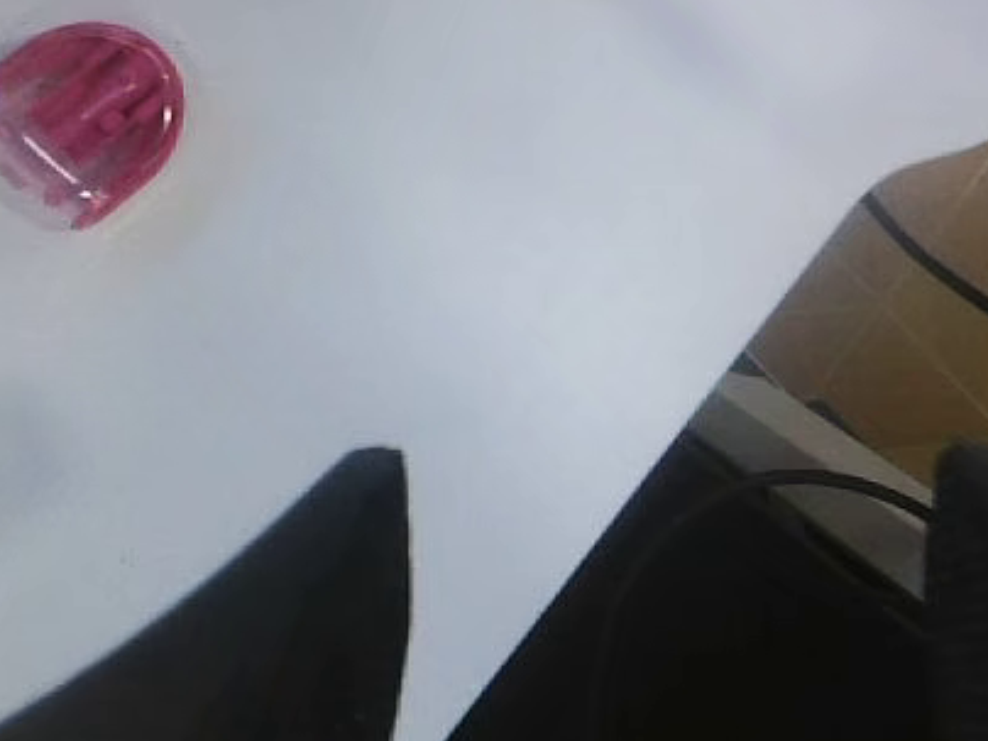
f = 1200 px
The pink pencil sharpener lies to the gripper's left.
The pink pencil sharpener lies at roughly 25.4 cm from the camera.
